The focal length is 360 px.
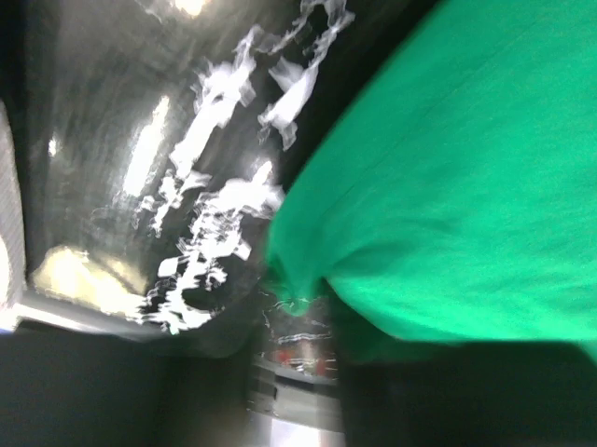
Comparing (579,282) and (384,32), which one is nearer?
(384,32)

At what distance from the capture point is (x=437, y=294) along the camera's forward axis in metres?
0.141

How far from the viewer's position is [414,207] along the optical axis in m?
0.106

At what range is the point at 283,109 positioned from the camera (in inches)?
3.51

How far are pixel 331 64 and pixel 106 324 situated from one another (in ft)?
0.744

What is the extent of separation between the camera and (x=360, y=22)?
71mm

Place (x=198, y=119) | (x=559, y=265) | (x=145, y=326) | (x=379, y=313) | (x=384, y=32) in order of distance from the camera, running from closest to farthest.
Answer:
1. (x=384, y=32)
2. (x=198, y=119)
3. (x=559, y=265)
4. (x=379, y=313)
5. (x=145, y=326)

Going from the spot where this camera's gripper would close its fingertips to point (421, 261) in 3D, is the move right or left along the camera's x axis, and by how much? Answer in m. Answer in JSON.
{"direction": "right", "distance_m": 0.044}

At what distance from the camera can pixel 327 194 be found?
108 mm

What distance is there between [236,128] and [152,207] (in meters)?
0.051

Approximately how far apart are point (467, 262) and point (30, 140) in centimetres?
14.4

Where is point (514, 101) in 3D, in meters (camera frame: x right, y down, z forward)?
(0.046, -0.027, 0.078)

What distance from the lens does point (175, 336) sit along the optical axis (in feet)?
0.769

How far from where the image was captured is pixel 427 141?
8.9cm

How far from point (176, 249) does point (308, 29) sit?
0.339ft

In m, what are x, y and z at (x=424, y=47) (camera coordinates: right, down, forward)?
(0.025, -0.036, 0.072)

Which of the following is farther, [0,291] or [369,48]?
[0,291]

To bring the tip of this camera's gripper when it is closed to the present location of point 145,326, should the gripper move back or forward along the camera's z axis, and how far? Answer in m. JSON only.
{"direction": "forward", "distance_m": 0.078}

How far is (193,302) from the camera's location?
0.188 metres

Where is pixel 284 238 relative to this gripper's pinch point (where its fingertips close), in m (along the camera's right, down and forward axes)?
(-0.003, -0.015, -0.026)

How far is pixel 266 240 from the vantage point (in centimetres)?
13.5

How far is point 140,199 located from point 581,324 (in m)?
0.178

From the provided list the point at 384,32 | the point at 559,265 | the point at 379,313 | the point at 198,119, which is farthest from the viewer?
the point at 379,313

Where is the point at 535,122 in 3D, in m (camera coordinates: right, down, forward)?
(0.053, -0.023, 0.081)

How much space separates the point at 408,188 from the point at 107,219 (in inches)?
4.30

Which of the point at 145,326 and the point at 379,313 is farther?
the point at 145,326

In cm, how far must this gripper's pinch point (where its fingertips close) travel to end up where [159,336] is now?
13.9
